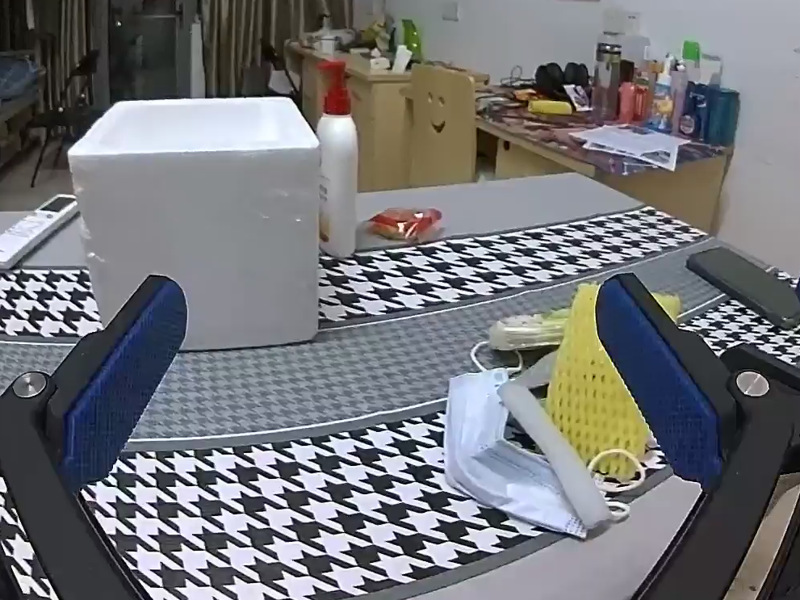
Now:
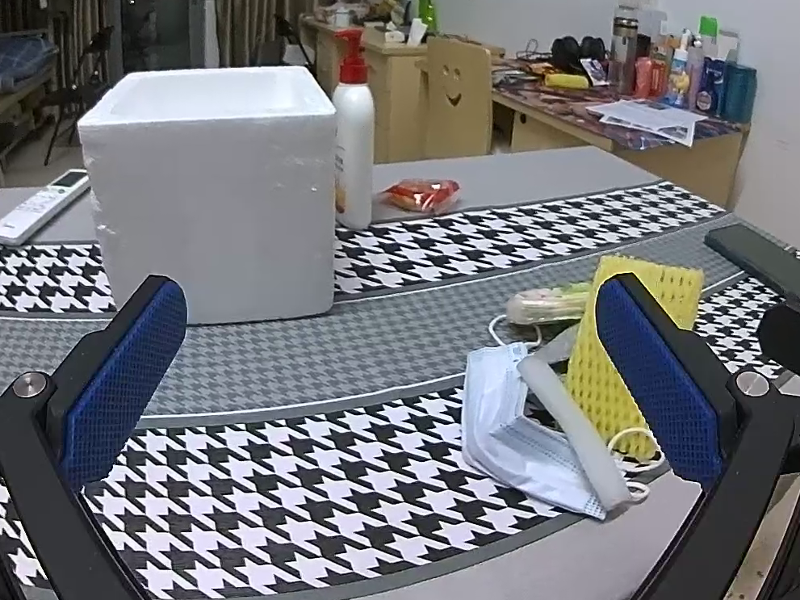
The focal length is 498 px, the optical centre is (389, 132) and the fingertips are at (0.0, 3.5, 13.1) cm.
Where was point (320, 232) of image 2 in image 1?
[304, 261]
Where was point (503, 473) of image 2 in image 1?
[485, 494]
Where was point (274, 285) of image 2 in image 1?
[260, 311]
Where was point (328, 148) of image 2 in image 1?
[312, 179]
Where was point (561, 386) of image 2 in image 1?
[541, 410]
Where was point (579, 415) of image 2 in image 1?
[559, 438]
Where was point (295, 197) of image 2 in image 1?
[279, 227]
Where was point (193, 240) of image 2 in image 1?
[181, 264]
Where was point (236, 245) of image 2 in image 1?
[222, 273]
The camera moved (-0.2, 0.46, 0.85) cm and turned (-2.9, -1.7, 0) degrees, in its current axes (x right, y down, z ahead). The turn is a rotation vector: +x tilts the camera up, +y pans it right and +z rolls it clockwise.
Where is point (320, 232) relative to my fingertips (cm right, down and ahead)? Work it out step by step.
Same point in image 1: (304, 261)
Lens distortion: small
Without the rotation = (304, 261) rotated by (2.9, 1.7, 0) degrees = (320, 234)
Disparity in y = 234 − 232 = 2 px, too small to triangulate
Depth by eye ≈ 33.8 cm
Right of the camera ≈ -4.8 cm
Down from the camera ≈ 7.0 cm
Offset = (right, down, depth) − fingertips = (-4.8, 7.0, 33.8) − (0.0, 3.5, 13.1) = (-4.8, 3.5, 20.7) cm
Between the fingers? no
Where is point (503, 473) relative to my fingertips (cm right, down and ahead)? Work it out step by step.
Same point in image 1: (485, 494)
Lens distortion: too large to triangulate
Depth by eye ≈ 20.9 cm
Right of the camera ≈ 5.9 cm
Down from the camera ≈ 17.7 cm
Offset = (right, down, depth) − fingertips = (5.9, 17.7, 20.9) − (0.0, 3.5, 13.1) = (5.9, 14.2, 7.8) cm
Between the fingers? no
